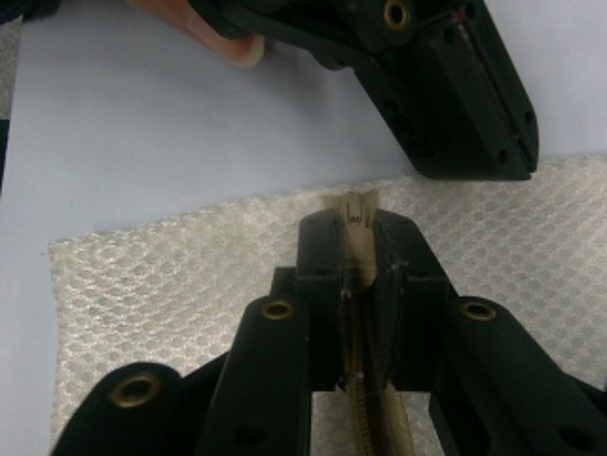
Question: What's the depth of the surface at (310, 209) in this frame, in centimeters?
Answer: Around 11.9 cm.

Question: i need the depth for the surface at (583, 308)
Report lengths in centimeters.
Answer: That's 10.8 cm.

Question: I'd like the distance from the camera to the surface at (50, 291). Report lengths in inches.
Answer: The camera is 4.7 in from the surface at (50, 291).

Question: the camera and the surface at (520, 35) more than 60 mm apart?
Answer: yes

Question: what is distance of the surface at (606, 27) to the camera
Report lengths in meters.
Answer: I'd say 0.134 m.

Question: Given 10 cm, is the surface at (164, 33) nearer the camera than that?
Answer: no

